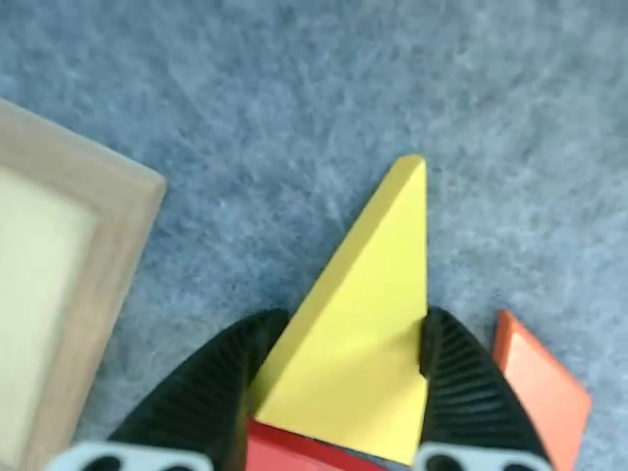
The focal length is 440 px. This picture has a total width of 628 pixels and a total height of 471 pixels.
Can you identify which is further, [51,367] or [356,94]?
[51,367]

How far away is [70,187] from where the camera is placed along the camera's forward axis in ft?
0.320

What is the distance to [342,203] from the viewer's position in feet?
0.352

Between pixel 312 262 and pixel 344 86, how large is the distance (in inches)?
1.71

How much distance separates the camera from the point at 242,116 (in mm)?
99

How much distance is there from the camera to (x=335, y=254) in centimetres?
10.5

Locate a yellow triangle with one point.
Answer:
(379, 284)

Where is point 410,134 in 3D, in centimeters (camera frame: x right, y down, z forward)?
(2.0, -2.3, 10.1)

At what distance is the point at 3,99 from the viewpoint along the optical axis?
9.5 cm

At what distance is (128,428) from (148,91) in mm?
69

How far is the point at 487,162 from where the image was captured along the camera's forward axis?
0.103 m

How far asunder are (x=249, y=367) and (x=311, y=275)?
0.027 m

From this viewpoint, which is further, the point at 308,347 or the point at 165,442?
the point at 308,347

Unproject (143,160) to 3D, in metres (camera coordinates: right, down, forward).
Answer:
(-0.042, -0.018, 0.103)

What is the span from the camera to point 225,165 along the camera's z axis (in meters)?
0.104

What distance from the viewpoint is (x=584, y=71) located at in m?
0.096

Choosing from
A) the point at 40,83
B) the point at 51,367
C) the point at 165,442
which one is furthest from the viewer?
the point at 51,367

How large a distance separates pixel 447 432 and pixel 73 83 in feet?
0.344
